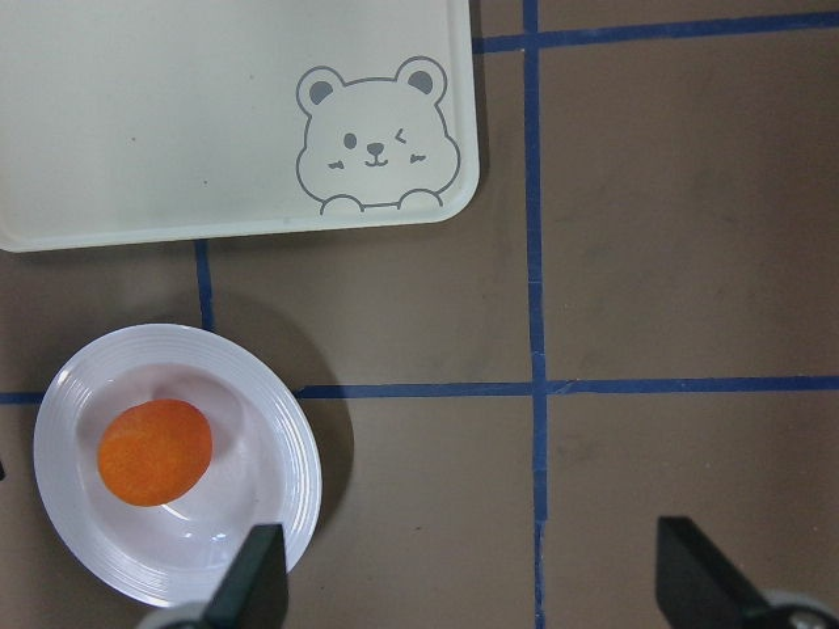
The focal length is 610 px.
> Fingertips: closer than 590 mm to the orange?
yes
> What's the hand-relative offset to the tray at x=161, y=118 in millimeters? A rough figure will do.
202 mm to the left, 168 mm up and 301 mm forward
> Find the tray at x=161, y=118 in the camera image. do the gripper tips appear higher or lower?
lower
